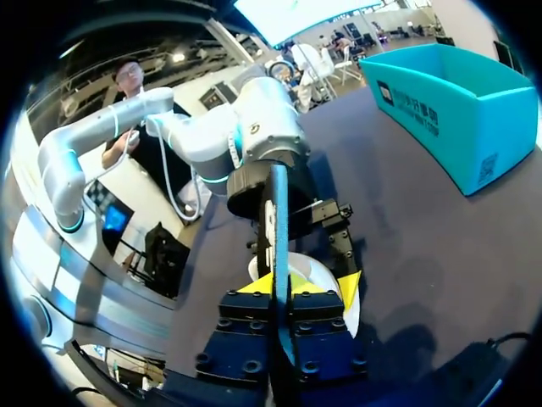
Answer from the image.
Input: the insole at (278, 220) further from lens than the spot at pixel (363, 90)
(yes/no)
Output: No.
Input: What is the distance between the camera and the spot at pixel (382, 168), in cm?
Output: ~26.7 cm.
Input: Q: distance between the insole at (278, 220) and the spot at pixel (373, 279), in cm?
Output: ~15.5 cm.
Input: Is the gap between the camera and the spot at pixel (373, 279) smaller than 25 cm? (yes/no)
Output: Yes.
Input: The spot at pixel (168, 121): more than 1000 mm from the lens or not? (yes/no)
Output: No.
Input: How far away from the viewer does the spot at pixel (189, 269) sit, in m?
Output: ~0.427 m.
